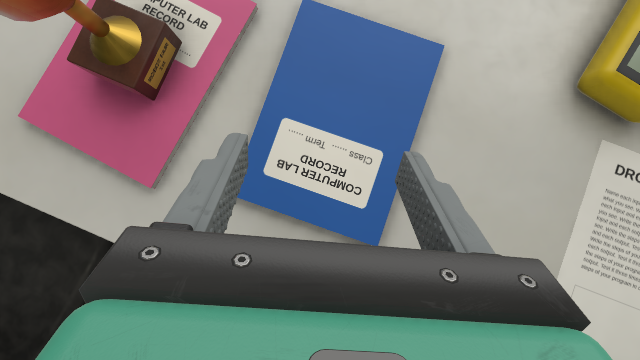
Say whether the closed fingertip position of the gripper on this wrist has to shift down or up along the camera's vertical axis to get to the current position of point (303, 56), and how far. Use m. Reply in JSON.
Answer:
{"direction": "up", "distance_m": 0.128}

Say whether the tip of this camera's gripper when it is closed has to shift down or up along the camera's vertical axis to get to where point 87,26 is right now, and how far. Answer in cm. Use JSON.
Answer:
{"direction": "up", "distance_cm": 12.2}

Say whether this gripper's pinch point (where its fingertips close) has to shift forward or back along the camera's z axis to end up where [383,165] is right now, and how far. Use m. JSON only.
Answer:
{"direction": "forward", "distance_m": 0.171}

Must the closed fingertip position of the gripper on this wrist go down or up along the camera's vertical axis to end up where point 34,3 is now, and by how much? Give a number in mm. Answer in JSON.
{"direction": "up", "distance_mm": 102}

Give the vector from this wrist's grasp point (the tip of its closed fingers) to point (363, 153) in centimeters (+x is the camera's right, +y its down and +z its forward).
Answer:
(4.5, -1.8, 17.2)

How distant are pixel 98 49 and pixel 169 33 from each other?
67mm

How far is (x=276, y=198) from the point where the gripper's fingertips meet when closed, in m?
0.178

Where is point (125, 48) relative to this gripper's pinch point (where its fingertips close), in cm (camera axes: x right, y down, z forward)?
(-19.1, -11.6, 13.0)

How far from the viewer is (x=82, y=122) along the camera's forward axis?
1.106ft

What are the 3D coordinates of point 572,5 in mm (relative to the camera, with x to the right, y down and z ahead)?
(298, -206, 359)

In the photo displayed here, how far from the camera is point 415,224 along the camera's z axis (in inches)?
5.34

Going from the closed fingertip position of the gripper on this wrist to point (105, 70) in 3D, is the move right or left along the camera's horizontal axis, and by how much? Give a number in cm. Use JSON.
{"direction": "left", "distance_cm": 21.5}

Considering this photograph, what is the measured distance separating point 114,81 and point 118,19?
0.059 meters

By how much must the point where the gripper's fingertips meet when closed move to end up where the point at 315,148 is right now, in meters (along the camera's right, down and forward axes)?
(-0.008, -0.023, 0.172)

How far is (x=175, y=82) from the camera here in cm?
34.1

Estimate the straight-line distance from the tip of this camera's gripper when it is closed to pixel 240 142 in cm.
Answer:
4.5

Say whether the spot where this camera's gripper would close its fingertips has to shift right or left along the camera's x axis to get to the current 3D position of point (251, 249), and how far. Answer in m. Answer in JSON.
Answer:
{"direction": "left", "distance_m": 0.019}

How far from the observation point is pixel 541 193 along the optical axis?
0.343m

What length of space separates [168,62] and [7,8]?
146mm

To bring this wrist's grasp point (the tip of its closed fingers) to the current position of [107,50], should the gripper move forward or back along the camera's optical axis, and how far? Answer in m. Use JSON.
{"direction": "forward", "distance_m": 0.126}
